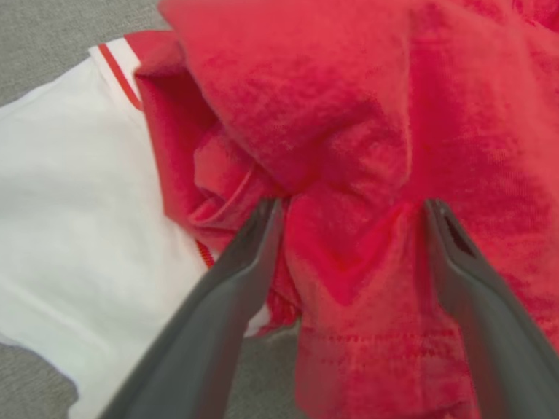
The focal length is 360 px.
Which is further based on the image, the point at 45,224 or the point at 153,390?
the point at 45,224

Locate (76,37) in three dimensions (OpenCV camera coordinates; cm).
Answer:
(-8.9, -7.6, 16.7)

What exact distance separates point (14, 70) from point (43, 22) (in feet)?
0.09

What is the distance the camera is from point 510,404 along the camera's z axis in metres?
0.06

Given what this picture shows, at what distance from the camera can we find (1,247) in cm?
13.7

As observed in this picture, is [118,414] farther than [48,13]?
No

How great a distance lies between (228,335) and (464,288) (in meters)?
0.05

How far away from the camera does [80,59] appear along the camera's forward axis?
164mm

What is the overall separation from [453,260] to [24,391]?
0.459ft

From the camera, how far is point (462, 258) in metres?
0.08

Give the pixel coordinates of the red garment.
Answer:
[458,84]

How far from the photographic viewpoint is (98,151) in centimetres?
14.3

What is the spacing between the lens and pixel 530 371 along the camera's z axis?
0.06 meters

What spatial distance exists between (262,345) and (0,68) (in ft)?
0.51

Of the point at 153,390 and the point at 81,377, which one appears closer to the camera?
the point at 153,390

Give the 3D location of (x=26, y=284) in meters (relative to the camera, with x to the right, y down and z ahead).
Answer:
(-0.084, 0.025, 0.134)

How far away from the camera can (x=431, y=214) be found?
0.310 ft

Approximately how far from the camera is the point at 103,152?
0.469ft
